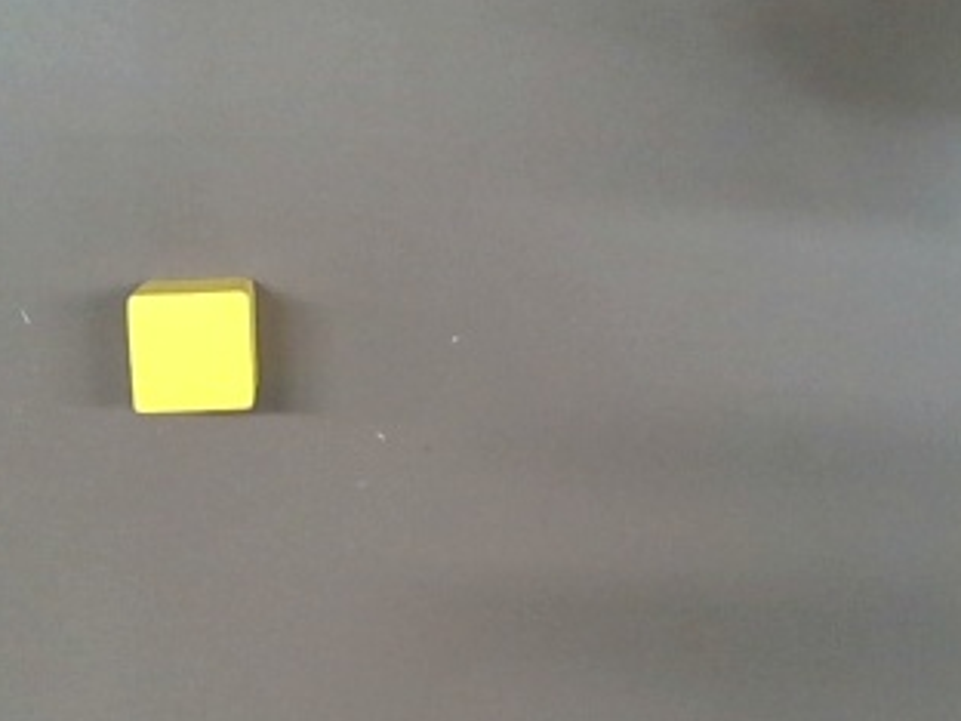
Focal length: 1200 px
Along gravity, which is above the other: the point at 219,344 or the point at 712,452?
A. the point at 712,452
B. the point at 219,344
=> B
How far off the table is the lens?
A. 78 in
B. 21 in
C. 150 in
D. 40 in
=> B
